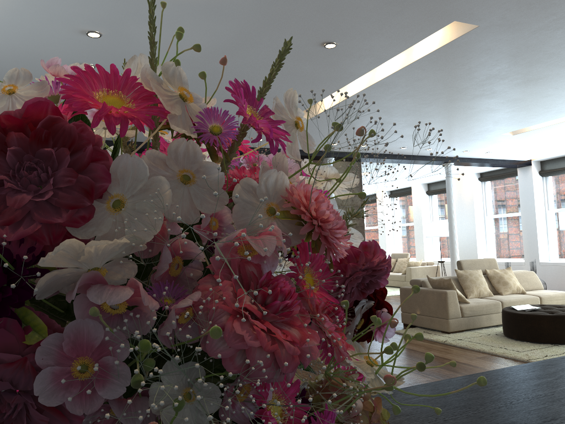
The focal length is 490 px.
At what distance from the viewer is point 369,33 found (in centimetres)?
404

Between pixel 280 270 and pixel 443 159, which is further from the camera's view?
pixel 443 159

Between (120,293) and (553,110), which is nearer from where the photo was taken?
(120,293)

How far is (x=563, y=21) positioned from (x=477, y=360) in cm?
331

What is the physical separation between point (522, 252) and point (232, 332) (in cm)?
1302

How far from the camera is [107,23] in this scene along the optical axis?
367 cm

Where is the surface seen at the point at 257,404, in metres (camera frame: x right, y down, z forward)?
(-0.02, 0.14, 0.36)

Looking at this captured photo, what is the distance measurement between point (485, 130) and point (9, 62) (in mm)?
6710

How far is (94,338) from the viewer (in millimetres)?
289

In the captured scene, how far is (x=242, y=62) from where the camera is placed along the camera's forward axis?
4547mm

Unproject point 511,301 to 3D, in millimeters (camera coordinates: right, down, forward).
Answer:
(3272, 1283, 6999)

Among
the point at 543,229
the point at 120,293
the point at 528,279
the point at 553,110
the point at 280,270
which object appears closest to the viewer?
the point at 120,293

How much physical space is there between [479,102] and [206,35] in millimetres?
3875

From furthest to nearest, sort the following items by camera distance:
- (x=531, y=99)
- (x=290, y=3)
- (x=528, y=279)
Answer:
(x=528, y=279) > (x=531, y=99) > (x=290, y=3)

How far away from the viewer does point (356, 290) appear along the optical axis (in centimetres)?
51

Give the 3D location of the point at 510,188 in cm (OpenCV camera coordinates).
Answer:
(571, -59, 1224)

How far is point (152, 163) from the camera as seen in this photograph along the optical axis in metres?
0.36

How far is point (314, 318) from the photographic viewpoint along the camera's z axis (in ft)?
1.30

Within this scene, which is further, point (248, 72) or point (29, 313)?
point (248, 72)

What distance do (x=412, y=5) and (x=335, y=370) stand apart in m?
3.64

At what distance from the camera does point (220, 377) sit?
0.28 m

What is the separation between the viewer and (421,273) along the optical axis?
13064 mm

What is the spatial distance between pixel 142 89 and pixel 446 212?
14.7 metres
